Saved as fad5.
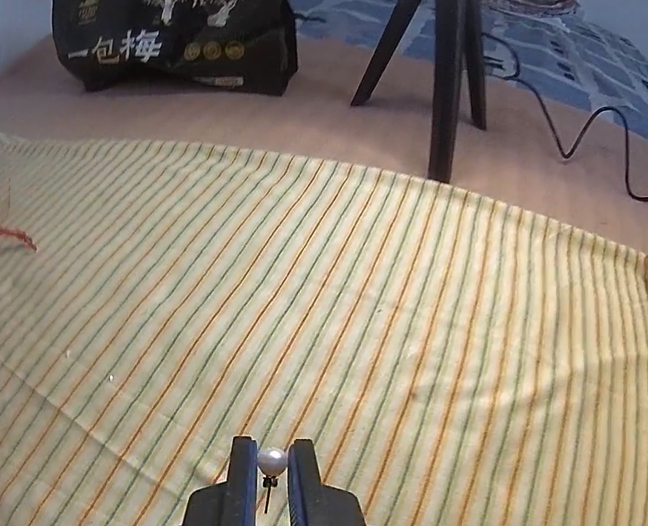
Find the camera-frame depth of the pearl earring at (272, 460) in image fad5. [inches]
4.4 inches
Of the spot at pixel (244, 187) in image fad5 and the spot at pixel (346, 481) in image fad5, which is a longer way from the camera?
The spot at pixel (244, 187) in image fad5
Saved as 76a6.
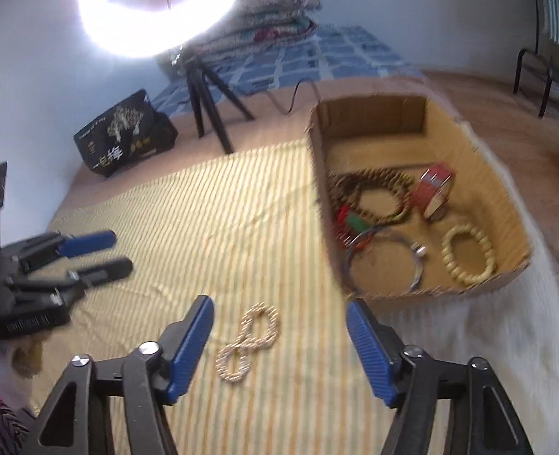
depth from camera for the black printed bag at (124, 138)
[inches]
17.0 inches
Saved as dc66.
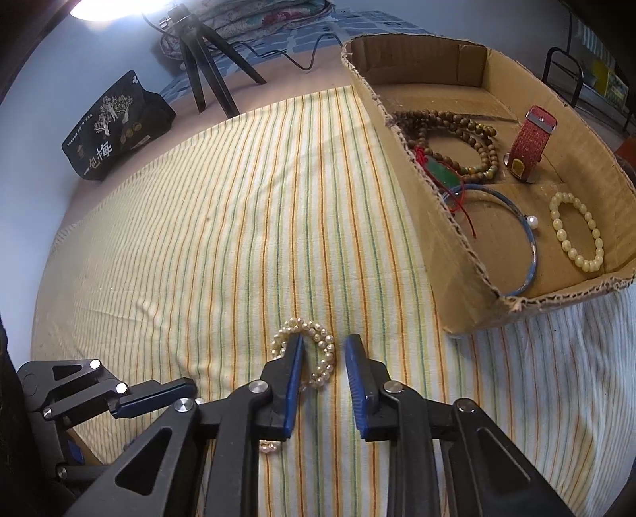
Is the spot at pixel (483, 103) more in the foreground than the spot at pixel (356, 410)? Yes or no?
No
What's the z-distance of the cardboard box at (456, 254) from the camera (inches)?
2.5 inches
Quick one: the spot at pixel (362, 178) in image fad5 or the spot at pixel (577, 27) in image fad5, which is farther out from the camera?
The spot at pixel (577, 27) in image fad5
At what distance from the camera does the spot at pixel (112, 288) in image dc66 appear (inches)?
6.8 inches
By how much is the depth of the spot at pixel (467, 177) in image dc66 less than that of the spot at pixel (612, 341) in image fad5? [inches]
3.4 inches
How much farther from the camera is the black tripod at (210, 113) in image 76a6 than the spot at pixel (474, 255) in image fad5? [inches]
4.6 inches
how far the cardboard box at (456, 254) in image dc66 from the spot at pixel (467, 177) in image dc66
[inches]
3.9 inches
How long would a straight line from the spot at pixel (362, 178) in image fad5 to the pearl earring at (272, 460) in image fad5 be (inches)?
8.2 inches
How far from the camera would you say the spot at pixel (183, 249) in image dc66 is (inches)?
6.5 inches
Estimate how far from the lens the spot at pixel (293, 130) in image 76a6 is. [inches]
15.4 inches
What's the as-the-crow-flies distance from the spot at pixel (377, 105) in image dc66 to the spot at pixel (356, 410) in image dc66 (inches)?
5.0 inches
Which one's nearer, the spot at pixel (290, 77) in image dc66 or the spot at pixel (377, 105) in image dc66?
The spot at pixel (377, 105) in image dc66
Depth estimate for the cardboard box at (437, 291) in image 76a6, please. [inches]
5.0 inches
